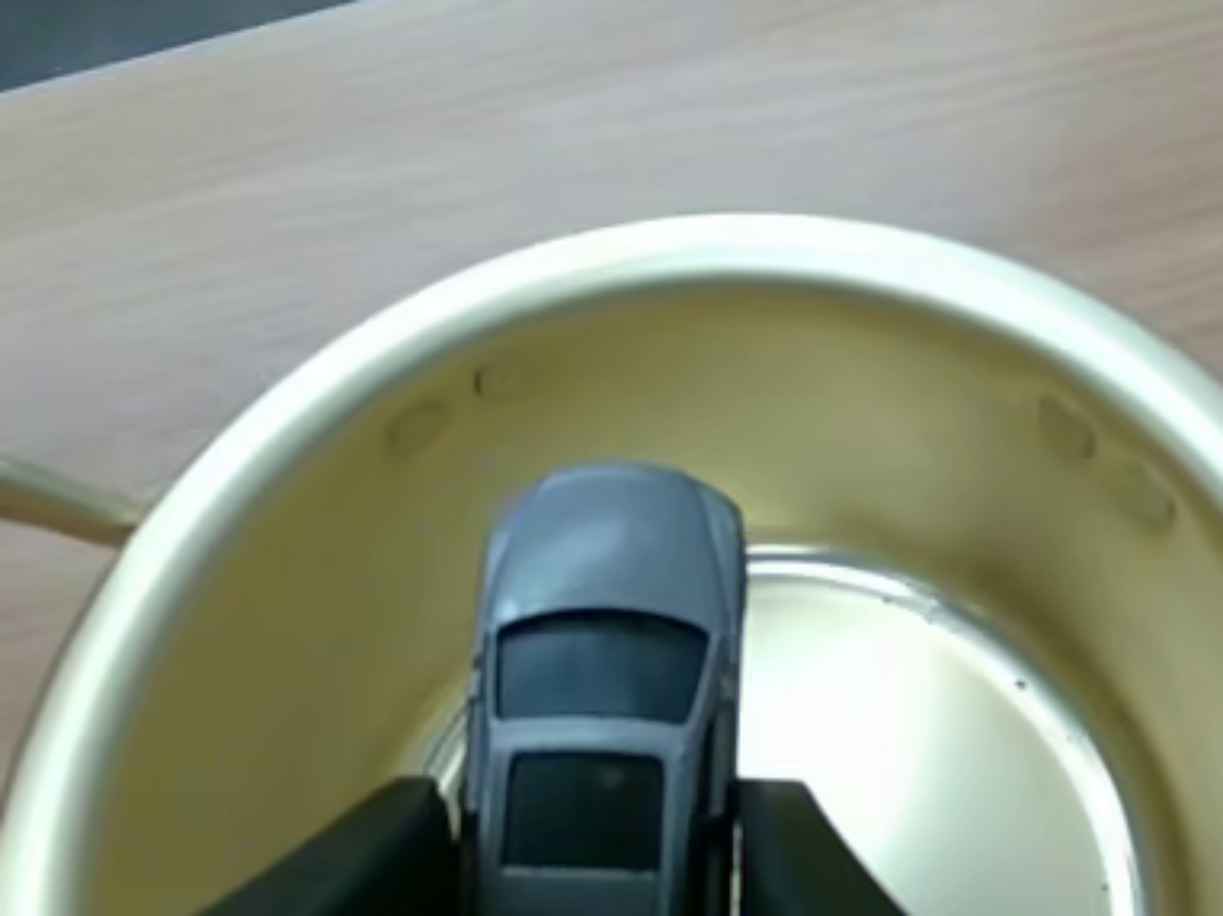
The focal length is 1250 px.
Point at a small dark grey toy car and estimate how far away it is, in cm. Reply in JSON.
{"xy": [597, 802], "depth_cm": 10.6}
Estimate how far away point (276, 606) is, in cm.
17.9
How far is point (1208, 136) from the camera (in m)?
0.272
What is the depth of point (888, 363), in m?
0.184
